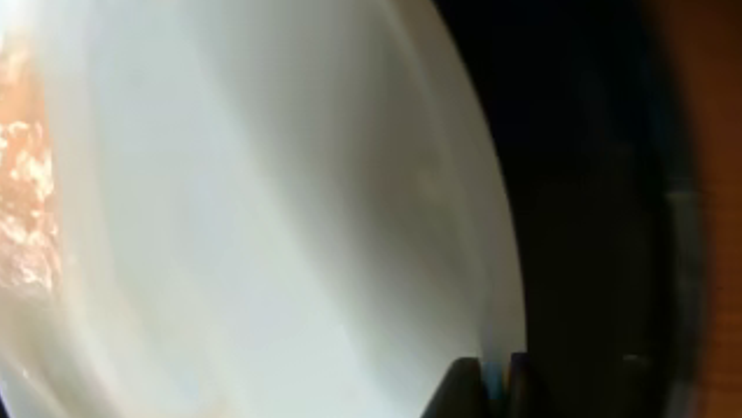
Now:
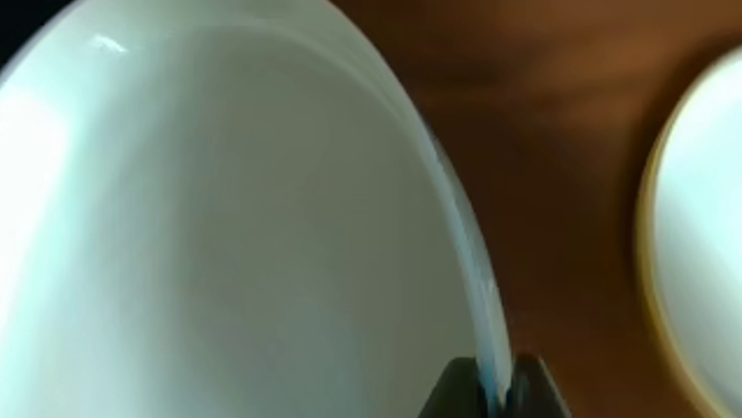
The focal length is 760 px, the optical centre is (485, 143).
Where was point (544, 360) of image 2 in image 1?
out of view
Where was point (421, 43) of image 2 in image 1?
out of view
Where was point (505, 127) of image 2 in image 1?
out of view
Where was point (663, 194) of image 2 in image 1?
out of view
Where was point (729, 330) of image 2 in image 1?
out of view
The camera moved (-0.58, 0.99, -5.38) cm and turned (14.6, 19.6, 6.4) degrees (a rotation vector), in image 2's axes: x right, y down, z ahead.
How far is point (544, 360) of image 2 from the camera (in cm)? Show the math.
Same point in image 1: out of view, so can't triangulate
Estimated depth ~ 29.7 cm
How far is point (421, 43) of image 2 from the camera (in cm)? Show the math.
Same point in image 1: out of view, so can't triangulate
Estimated depth ~ 30.1 cm
